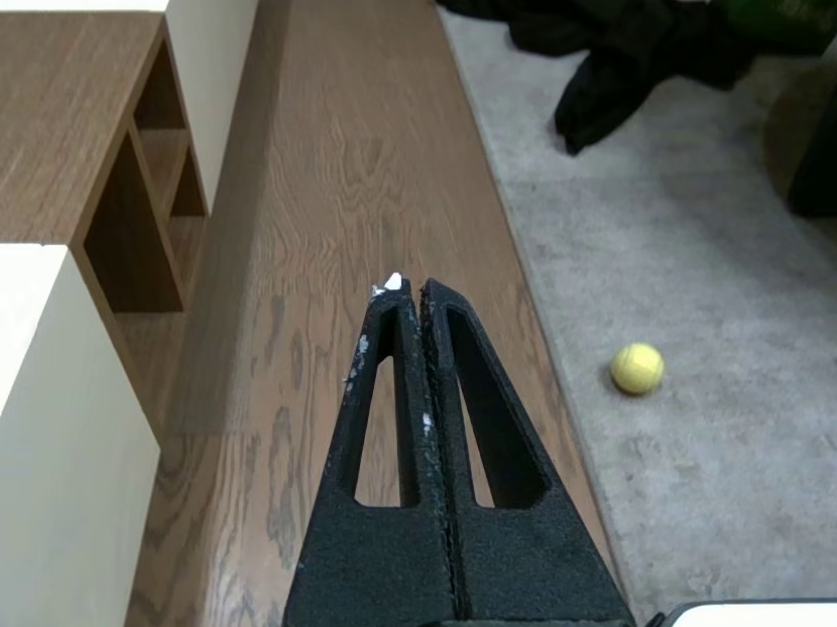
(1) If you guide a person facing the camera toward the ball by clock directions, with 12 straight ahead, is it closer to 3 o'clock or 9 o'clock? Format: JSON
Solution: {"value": "9 o'clock"}
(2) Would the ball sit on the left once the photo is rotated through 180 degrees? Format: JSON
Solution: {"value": "yes"}
